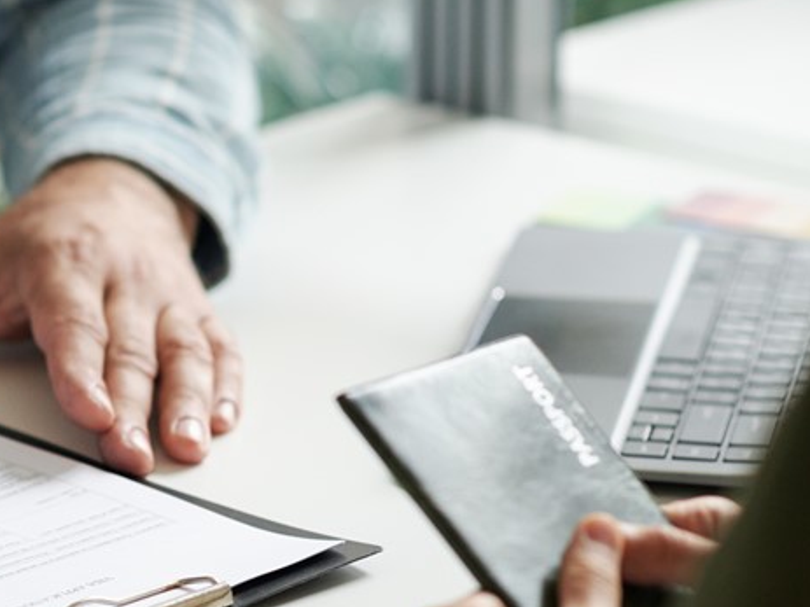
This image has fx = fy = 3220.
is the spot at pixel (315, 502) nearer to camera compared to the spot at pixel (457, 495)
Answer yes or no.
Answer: no
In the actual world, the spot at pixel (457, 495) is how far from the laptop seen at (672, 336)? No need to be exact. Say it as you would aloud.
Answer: one foot
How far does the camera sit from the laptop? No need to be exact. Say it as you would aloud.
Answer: four feet
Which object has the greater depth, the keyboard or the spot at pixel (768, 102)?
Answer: the spot at pixel (768, 102)
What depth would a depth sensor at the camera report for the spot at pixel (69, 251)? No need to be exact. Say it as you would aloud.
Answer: four feet
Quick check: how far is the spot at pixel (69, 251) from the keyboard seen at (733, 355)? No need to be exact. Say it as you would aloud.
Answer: one foot
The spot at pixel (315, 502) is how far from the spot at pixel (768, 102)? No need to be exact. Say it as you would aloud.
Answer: two feet
